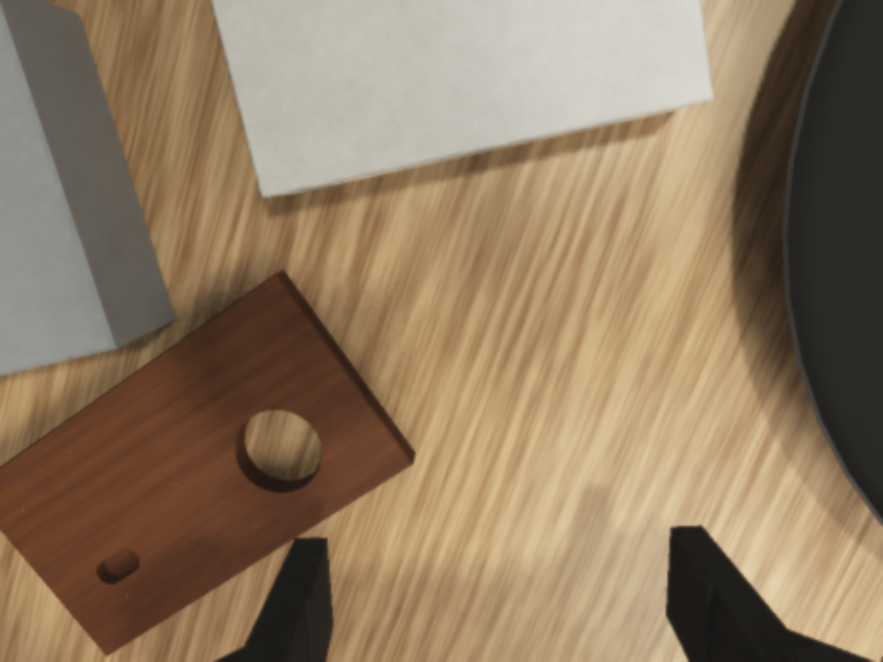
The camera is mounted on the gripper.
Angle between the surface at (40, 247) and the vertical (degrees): 90
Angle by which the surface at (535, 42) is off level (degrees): 0
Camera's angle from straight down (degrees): 12
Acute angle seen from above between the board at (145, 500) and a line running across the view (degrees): 34
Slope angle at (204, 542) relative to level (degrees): 0
